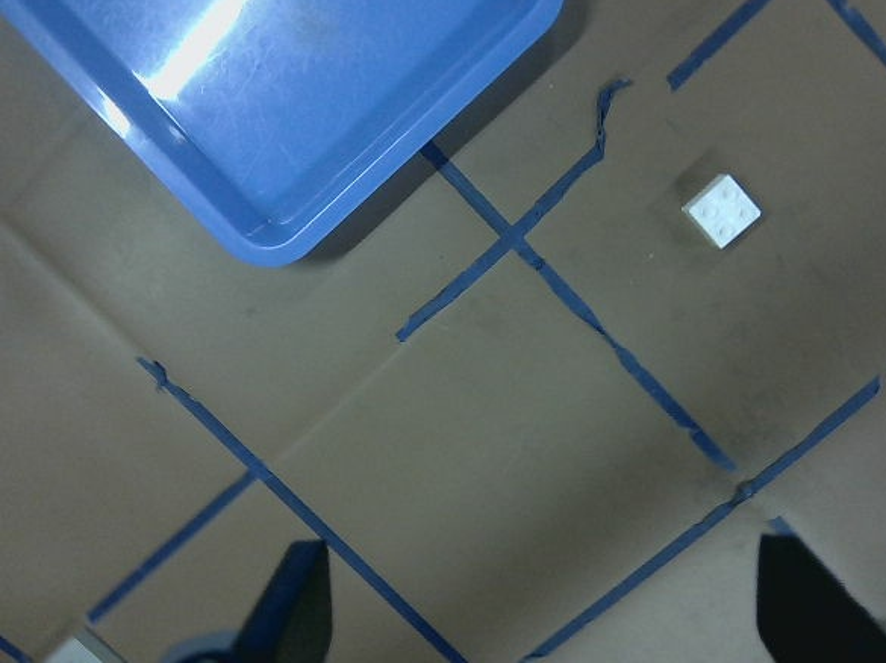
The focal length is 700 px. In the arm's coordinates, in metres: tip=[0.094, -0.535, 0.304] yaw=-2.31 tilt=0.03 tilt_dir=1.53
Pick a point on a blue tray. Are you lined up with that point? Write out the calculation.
Blue tray: pixel (274, 71)
Spot straight below the gripper: (517, 326)
Offset right in the image ≈ -0.149 m
Offset up in the image ≈ 0.165 m
Image right, in the arm's axes = (cos(yaw), sin(yaw)) = (cos(-2.31), sin(-2.31)) = (-0.674, -0.739)
Image up, in the arm's axes = (-sin(yaw), cos(yaw)) = (0.739, -0.674)
Move = offset right * image right + offset up * image up = -0.149 * (-0.674, -0.739) + 0.165 * (0.739, -0.674) = (0.222, -0.001) m
Target = tip + move = (0.094, -0.535) + (0.222, -0.001) = (0.316, -0.536) m
Length of the move = sqrt(0.222^2 + (-0.001)^2) = 0.222 m
Lined up (within 0.02 m)? 0.222 >= 0.02, so no
